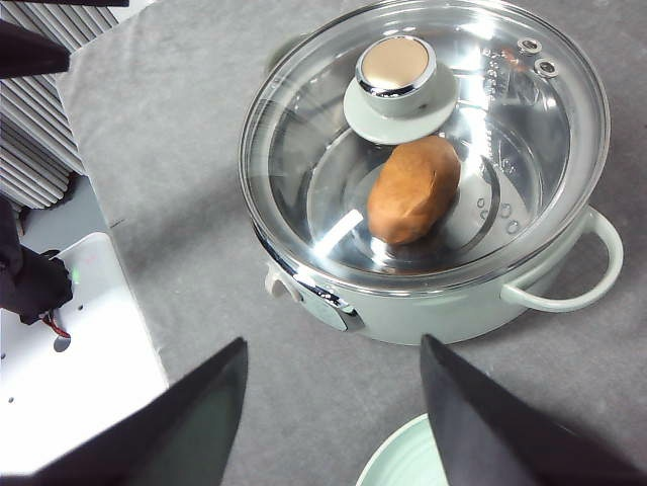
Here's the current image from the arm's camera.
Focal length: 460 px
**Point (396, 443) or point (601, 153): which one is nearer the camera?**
point (601, 153)

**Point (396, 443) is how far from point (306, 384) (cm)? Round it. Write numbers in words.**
nine centimetres

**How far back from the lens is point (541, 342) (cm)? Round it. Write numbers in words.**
thirty-six centimetres

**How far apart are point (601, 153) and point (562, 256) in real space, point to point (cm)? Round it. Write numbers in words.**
six centimetres

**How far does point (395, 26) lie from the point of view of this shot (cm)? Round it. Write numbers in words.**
thirty-six centimetres

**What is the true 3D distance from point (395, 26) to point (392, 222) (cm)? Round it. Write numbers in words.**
sixteen centimetres

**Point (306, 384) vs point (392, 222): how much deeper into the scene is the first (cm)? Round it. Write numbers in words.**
six centimetres

